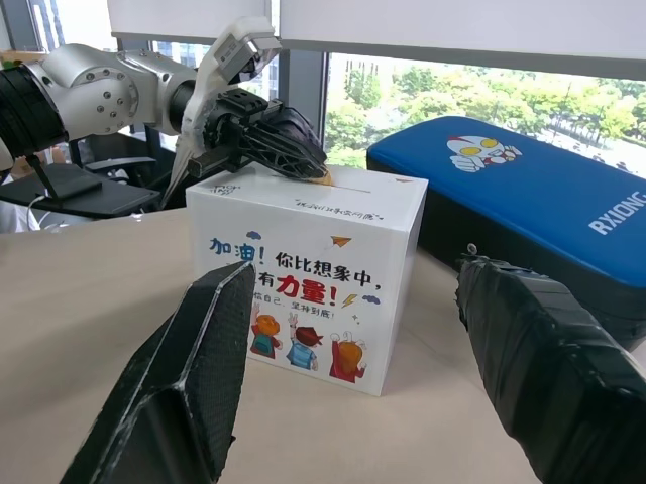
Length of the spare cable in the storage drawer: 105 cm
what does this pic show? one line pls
A robot arm's gripper is at the top of a white printed box on a table, seen from between two black gripper fingers.
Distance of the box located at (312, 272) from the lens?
0.283 metres
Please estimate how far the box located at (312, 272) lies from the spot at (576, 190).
0.284 metres
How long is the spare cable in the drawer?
The spare cable is 105 cm long.
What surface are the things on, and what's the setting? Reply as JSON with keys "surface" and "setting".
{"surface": "light beige tabletop", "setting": "indoor room with windows overlooking trees"}
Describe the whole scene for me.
A white box with Chinese text and cartoon figures sits on a light tabletop, with a blue-topped black case behind it on the right. A white and black robot arm reaches in from the left with its gripper at the top of the box, and two black gripper fingers frame the foreground. Windows behind look out on green trees.
